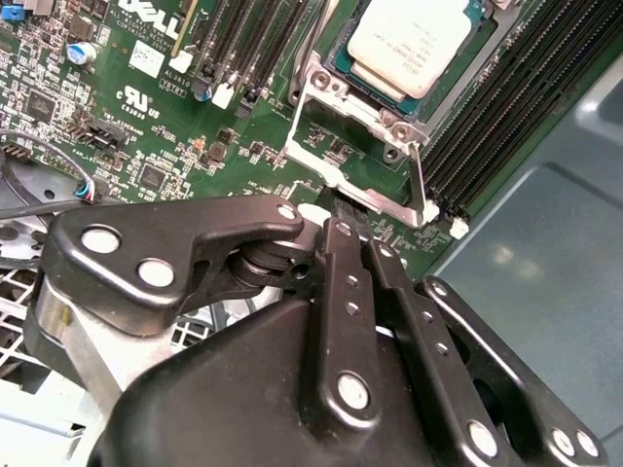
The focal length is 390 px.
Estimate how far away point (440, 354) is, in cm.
8.3
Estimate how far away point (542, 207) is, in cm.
18.1
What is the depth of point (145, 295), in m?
0.06
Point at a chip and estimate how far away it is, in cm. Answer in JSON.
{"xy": [40, 106], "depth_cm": 18.1}
